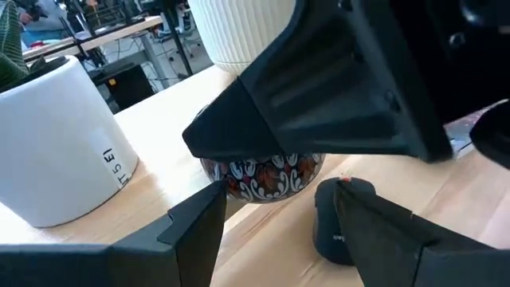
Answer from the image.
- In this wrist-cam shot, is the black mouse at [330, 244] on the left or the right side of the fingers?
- My answer: right.
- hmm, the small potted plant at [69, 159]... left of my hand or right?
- The small potted plant at [69, 159]? left.
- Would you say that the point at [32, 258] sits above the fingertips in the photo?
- No.
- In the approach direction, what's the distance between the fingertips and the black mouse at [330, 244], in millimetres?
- About 89 millimetres along the axis.
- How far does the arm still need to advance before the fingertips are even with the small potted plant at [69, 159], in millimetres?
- Around 27 millimetres forward.
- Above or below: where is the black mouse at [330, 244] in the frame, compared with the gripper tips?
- In the frame, the black mouse at [330, 244] is below the gripper tips.
